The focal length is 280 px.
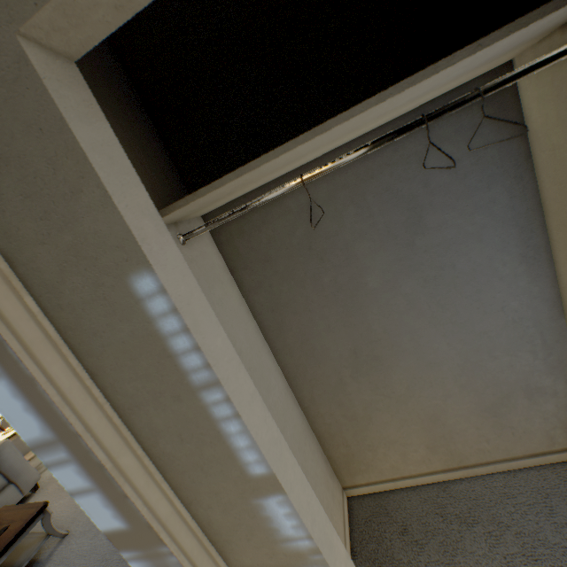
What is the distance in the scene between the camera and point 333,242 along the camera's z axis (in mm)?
1204

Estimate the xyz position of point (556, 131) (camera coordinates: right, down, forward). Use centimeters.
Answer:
(83, -46, 86)

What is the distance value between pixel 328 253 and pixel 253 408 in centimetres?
72

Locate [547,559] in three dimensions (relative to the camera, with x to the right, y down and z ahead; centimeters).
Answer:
(105, 110, 112)

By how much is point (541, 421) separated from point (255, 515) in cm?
141

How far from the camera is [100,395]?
0.69 metres

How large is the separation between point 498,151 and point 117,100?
1353 millimetres

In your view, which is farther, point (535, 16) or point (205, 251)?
point (205, 251)

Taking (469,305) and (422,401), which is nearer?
(469,305)

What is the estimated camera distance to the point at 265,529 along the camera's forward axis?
2.60 feet

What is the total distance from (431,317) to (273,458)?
91cm

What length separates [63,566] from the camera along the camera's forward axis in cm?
210

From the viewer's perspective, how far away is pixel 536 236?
109cm

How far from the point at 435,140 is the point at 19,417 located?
146cm

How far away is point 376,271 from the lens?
122 cm

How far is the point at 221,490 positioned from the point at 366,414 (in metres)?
0.93

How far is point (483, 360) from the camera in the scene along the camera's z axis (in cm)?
128

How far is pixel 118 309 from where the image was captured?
621 mm

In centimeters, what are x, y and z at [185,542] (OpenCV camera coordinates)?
(-26, 69, 75)

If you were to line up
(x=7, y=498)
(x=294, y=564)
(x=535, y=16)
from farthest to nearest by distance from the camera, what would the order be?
(x=7, y=498)
(x=294, y=564)
(x=535, y=16)

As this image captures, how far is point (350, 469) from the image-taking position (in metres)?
1.61

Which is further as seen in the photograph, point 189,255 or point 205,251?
point 205,251

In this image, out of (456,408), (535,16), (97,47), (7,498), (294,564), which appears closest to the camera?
(535,16)
